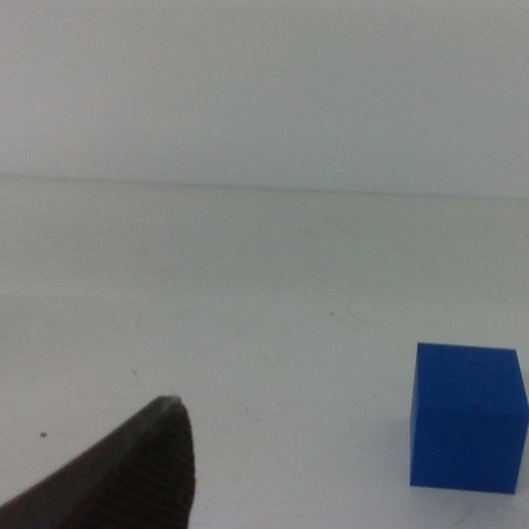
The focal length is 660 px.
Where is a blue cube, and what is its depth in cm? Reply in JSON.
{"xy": [468, 416], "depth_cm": 28.8}
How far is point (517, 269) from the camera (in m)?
0.517
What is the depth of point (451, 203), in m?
0.634
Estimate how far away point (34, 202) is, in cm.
60.1
